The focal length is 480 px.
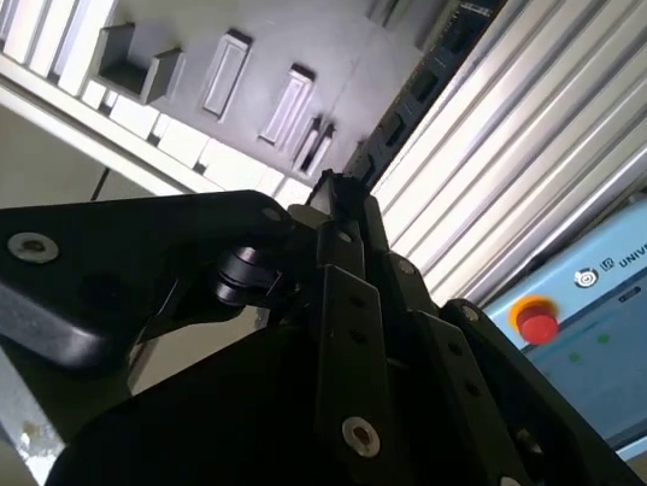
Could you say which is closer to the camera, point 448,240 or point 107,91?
point 107,91

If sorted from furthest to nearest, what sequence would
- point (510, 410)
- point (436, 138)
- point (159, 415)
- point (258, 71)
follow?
point (436, 138), point (258, 71), point (510, 410), point (159, 415)

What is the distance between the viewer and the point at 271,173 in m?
0.36

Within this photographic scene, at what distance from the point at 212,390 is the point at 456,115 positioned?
0.31m

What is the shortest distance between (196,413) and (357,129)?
293mm

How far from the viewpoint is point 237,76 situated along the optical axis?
32.2 cm

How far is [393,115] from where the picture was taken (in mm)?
157

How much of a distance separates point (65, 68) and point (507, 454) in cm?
37.4

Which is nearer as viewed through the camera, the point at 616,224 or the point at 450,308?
the point at 450,308

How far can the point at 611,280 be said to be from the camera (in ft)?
1.16

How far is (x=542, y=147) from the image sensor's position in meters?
0.34

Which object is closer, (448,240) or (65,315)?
(65,315)

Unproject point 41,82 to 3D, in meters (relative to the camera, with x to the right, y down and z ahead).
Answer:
(-0.204, -0.116, 0.342)

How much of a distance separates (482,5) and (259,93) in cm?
21.2

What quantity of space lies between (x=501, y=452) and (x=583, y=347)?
1.235 feet

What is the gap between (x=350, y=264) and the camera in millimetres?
109

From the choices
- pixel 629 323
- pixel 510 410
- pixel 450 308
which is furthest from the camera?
pixel 629 323

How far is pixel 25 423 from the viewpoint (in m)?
0.07

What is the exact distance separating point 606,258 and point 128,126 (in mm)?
367

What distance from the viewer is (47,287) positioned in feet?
0.22

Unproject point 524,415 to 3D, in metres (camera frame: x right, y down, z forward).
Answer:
(0.040, 0.034, 0.094)

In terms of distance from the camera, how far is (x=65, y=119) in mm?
360

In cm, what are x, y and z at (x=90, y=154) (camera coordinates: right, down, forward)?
(-17.9, -6.8, 36.6)
